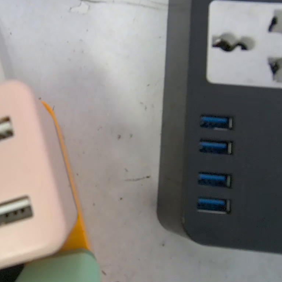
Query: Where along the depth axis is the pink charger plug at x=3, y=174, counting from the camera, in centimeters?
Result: Maybe 5.1 cm.
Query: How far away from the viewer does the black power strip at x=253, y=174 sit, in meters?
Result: Its depth is about 0.115 m.
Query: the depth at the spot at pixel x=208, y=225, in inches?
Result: It's roughly 4.2 in from the lens.
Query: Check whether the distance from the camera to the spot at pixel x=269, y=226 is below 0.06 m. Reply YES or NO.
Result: NO
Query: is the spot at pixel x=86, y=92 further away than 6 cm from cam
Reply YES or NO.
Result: YES
